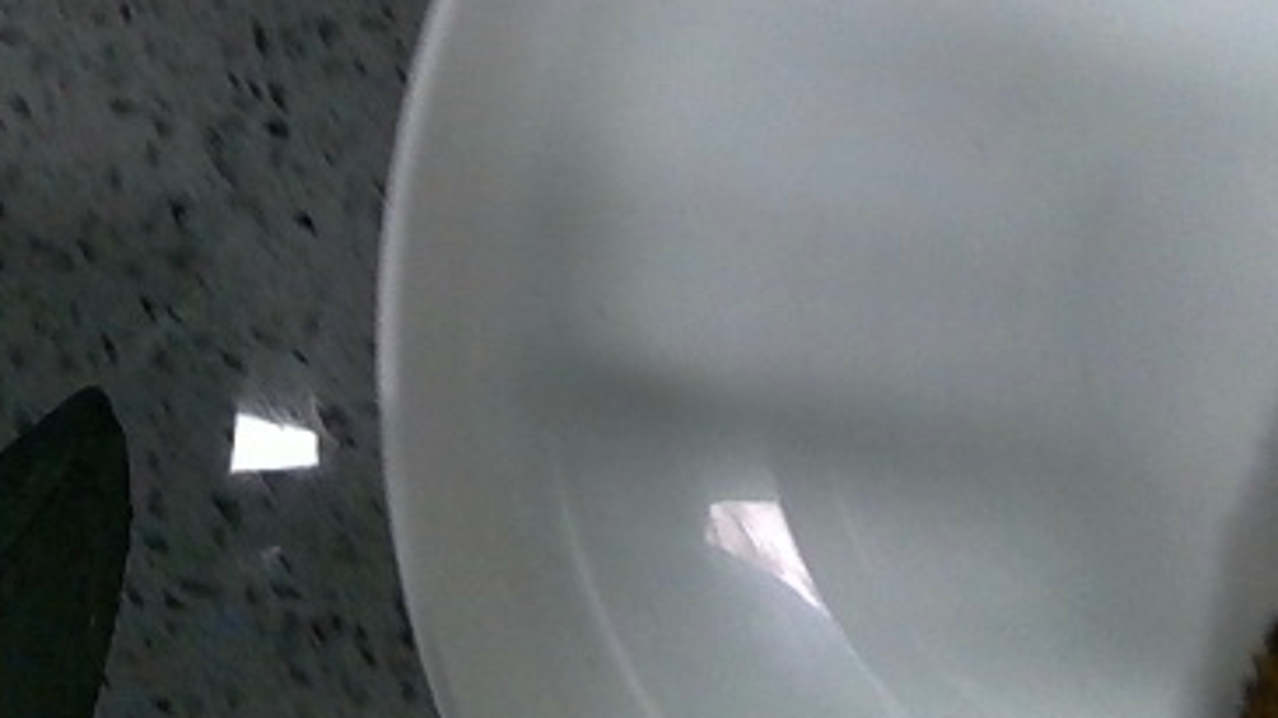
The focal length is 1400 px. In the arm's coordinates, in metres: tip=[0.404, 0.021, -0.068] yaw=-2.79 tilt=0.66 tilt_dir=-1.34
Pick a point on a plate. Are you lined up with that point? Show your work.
Plate: pixel (954, 124)
Going straight down, the gripper lands at: (633, 411)
Error right in the image: about 0.031 m
Error up in the image: about 0.029 m
Image right, in the arm's axes = (cos(yaw), sin(yaw)) = (cos(-2.79), sin(-2.79)) = (-0.939, -0.344)
Image up, in the arm's axes = (-sin(yaw), cos(yaw)) = (0.344, -0.939)
Move = error right * image right + error up * image up = 0.031 * (-0.939, -0.344) + 0.029 * (0.344, -0.939) = (-0.019, -0.038) m
Goal = tip + move = (0.404, 0.021) + (-0.019, -0.038) = (0.385, -0.017) m
Length of the move = sqrt((-0.019)^2 + (-0.038)^2) = 0.042 m
Lined up (within 0.02 m)? 0.042 >= 0.02, so no
